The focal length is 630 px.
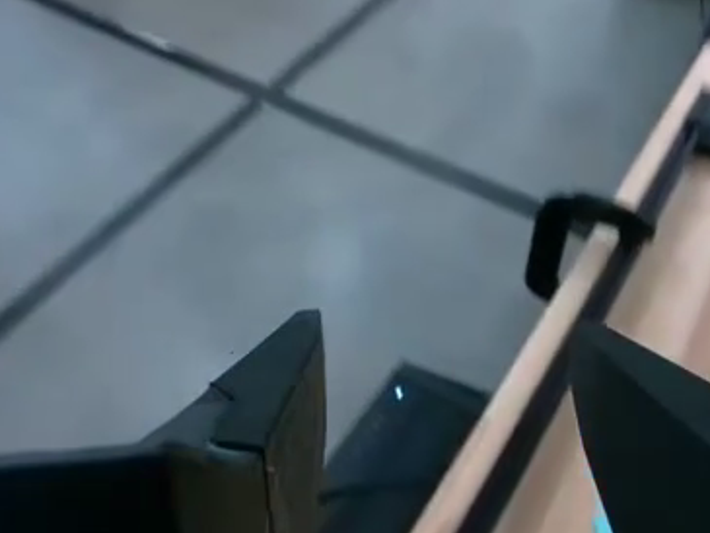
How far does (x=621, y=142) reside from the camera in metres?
1.80

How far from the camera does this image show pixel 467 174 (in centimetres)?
181.2

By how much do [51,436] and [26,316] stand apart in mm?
374

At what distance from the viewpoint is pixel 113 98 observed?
87.82 inches

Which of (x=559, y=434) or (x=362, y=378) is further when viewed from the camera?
(x=362, y=378)

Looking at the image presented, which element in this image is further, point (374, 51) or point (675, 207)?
point (374, 51)

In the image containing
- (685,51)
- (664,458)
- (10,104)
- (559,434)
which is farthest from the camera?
(10,104)

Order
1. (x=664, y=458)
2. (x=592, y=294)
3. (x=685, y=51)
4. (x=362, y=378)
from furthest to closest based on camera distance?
(x=685, y=51), (x=362, y=378), (x=592, y=294), (x=664, y=458)

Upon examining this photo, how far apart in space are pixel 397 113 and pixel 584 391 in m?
1.98

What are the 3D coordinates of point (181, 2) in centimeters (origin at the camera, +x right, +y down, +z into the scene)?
(-68.3, -105.3, 255.4)

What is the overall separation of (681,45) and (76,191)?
203.2 centimetres

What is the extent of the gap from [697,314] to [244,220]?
1.45 m

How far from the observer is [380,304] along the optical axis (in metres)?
1.57

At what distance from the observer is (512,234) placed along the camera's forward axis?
1.65 m

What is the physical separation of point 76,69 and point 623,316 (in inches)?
92.43

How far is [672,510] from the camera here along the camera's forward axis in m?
0.07

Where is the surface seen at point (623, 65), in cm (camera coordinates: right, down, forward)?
(90.5, -67.9, 201.1)

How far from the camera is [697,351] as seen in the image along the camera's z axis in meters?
0.47

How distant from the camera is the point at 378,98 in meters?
2.06

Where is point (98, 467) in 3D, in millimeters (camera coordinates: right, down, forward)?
(-16, 12, 41)

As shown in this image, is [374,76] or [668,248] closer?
[668,248]

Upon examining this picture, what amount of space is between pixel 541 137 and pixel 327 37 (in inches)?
36.04

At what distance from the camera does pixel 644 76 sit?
1963mm
